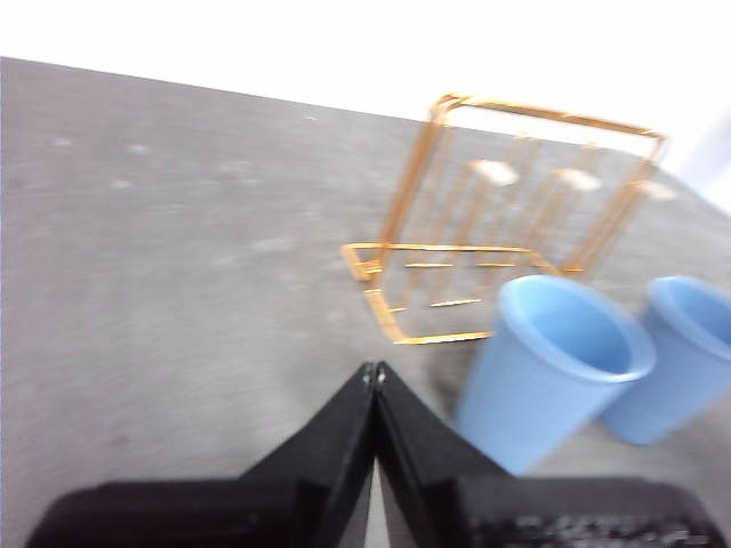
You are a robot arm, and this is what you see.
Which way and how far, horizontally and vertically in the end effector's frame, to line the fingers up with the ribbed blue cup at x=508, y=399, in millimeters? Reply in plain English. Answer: To center the ribbed blue cup at x=508, y=399 on the tool axis, the gripper moves 76 millimeters right and 98 millimeters down.
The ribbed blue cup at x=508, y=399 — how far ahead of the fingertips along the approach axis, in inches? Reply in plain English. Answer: The fingertips would draw even with the ribbed blue cup at x=508, y=399 after a forward move of 5.4 inches.
